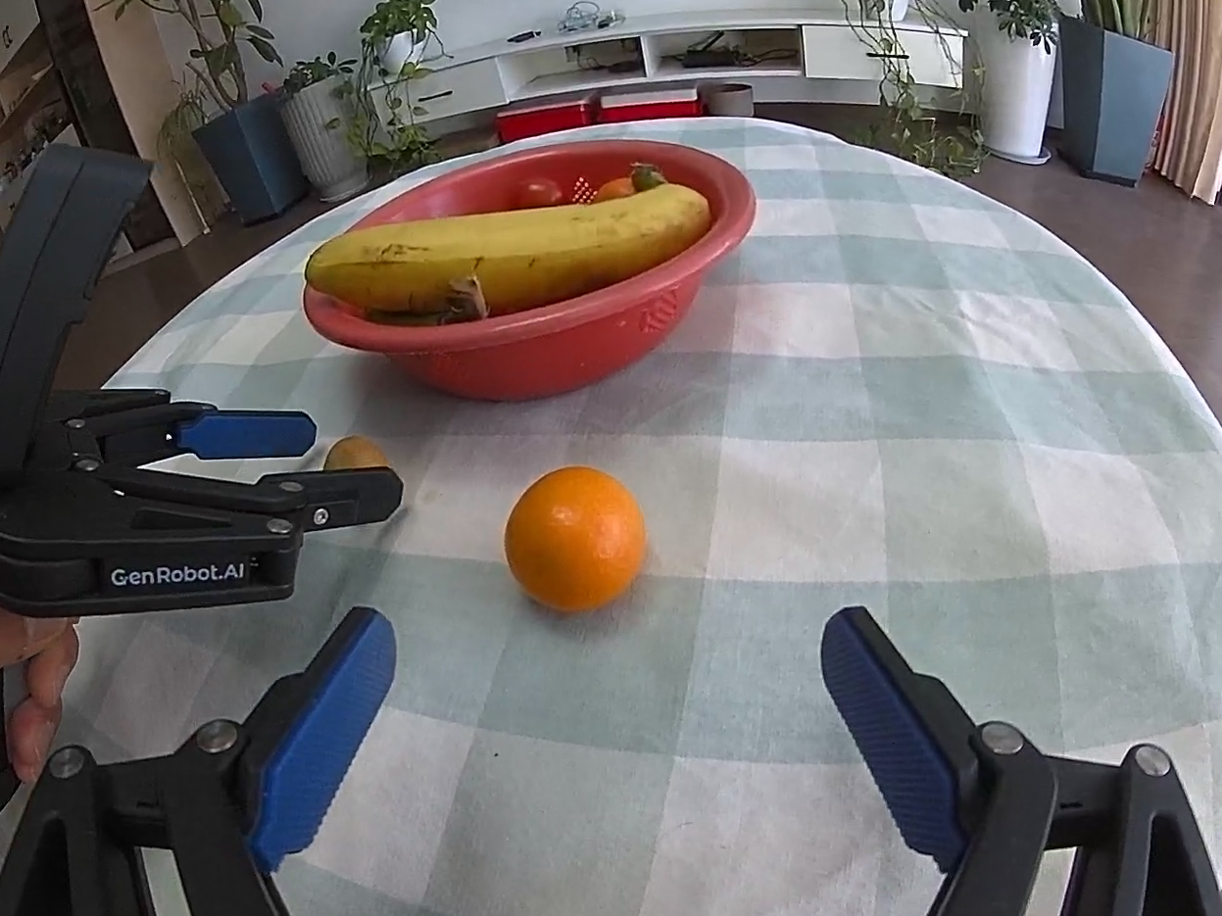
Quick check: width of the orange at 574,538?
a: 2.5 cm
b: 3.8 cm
b

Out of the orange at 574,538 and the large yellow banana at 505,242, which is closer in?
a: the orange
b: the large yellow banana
a

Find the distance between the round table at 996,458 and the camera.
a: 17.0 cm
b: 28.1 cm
a

